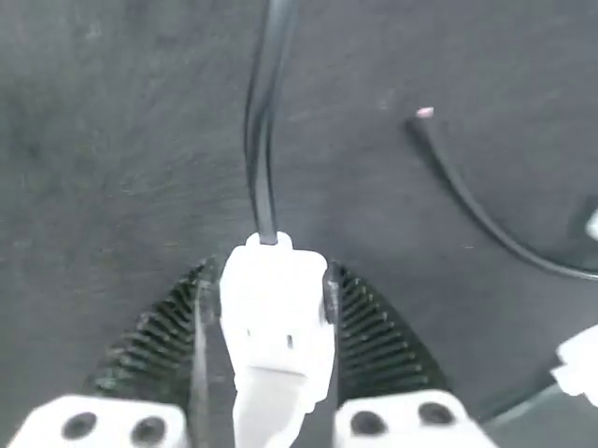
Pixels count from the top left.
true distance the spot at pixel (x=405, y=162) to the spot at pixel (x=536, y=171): 5.4 cm
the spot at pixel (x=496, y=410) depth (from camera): 22.1 cm
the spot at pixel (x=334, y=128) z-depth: 15.9 cm
